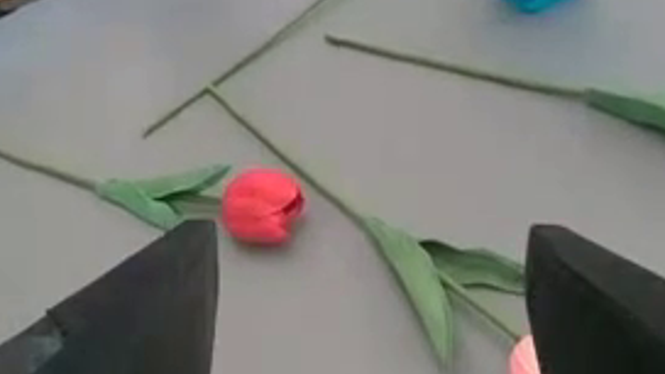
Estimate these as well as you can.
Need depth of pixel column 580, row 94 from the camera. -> 0.433 m.
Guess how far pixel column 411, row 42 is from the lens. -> 0.506 m.
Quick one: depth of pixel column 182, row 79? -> 0.548 m.
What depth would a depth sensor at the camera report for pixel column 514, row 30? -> 0.488 m.
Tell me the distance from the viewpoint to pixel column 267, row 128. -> 0.493 m.
